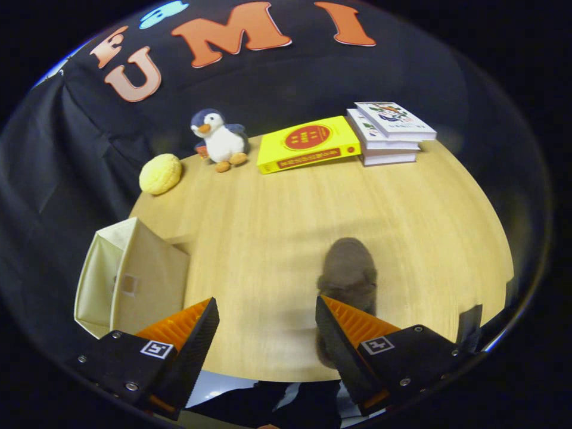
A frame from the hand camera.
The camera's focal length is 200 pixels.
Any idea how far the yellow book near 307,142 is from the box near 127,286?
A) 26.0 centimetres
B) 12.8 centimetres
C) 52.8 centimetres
C

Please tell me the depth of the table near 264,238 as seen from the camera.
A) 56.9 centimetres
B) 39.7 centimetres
B

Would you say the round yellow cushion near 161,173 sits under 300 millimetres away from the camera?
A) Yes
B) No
B

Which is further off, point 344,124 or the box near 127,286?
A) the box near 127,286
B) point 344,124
B

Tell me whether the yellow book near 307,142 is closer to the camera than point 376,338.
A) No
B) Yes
A

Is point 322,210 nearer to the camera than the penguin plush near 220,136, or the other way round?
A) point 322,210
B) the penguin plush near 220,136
A

